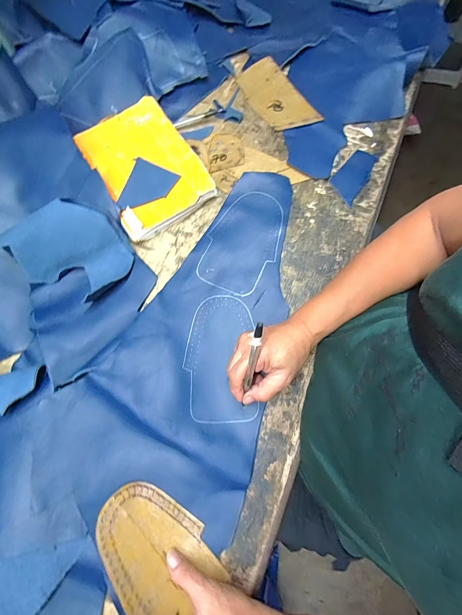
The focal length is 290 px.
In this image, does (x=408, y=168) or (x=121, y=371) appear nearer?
(x=121, y=371)

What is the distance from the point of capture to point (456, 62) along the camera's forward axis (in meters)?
1.366

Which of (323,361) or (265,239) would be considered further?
(265,239)

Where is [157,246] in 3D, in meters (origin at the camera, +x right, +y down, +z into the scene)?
(-0.107, -0.088, 0.420)

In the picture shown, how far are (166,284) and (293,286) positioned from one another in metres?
0.175

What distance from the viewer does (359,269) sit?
327 millimetres

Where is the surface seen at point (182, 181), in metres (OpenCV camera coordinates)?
(-0.071, -0.184, 0.420)

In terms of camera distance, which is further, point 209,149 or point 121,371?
point 209,149

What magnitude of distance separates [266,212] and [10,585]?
1.677 ft

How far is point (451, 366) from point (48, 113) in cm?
55.3

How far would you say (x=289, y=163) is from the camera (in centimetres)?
45.1

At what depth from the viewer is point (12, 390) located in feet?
1.054

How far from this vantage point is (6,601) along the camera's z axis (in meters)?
0.276

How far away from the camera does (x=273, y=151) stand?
0.461 m

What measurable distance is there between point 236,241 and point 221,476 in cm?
30.1

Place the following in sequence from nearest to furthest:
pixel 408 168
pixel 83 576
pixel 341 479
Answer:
pixel 341 479 → pixel 83 576 → pixel 408 168

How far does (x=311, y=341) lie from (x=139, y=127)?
403 mm

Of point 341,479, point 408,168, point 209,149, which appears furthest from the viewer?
point 408,168

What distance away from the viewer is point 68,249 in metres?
0.374

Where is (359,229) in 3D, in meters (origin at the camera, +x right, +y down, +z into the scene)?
(0.187, -0.114, 0.422)

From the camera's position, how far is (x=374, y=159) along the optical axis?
44.9 centimetres

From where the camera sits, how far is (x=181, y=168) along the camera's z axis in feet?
1.387

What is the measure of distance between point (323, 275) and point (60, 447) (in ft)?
1.252
